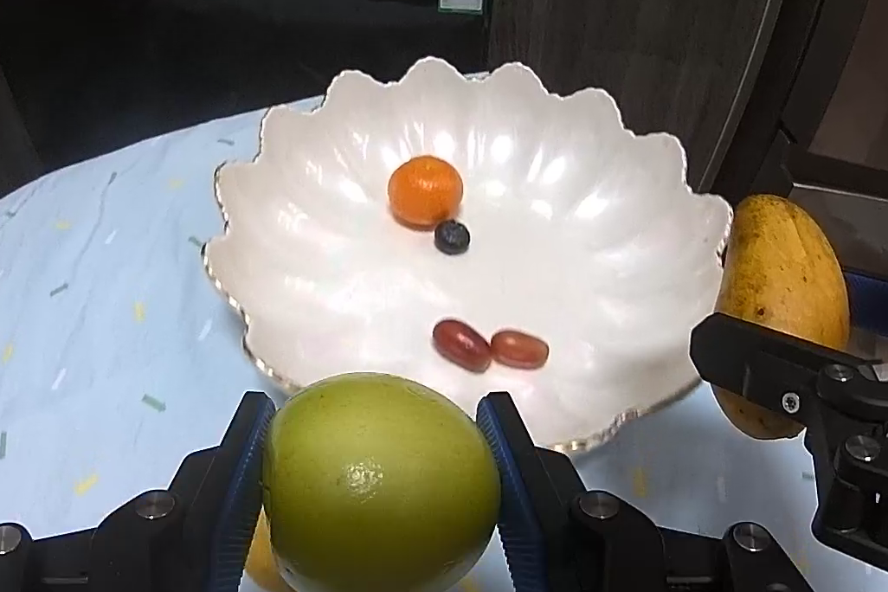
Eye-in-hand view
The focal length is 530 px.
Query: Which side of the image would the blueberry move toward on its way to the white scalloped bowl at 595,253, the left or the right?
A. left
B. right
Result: B
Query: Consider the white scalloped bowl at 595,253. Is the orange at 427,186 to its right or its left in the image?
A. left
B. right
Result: A
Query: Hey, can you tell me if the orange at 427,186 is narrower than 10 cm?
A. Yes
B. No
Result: A
